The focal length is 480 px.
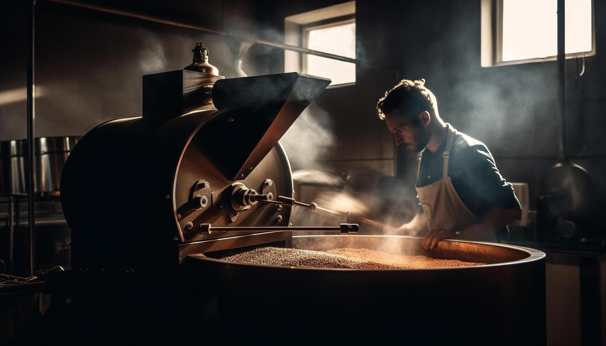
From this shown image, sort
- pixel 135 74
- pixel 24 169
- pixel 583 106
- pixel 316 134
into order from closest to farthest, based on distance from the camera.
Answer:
pixel 24 169 → pixel 583 106 → pixel 135 74 → pixel 316 134

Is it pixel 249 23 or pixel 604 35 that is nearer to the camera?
pixel 604 35

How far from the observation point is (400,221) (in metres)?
4.59

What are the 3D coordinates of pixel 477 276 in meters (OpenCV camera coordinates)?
(0.47, 0.28, 1.30)

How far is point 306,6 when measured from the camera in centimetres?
574

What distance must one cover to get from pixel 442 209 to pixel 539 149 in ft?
6.18

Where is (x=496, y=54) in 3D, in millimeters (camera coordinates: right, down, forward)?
(1779, -1091, 4430)

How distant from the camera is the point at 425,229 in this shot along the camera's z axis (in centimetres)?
290

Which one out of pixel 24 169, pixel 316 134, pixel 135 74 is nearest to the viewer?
pixel 24 169

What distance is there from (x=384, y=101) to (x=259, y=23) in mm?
3879

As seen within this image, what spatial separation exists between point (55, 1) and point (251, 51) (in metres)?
3.30

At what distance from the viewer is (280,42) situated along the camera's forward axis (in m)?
5.94

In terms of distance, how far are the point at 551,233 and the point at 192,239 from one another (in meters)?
2.80

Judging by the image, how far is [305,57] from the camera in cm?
615

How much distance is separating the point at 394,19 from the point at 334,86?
1.03 meters

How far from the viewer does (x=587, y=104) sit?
150 inches

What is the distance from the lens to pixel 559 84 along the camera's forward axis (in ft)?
11.6

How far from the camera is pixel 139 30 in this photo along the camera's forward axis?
4992 mm

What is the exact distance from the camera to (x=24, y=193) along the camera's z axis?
326cm

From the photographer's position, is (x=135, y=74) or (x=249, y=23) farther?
(x=249, y=23)

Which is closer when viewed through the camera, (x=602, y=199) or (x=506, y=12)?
(x=602, y=199)

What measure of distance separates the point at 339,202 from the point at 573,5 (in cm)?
287

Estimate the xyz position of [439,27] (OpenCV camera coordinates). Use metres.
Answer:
(1.31, -1.41, 4.65)
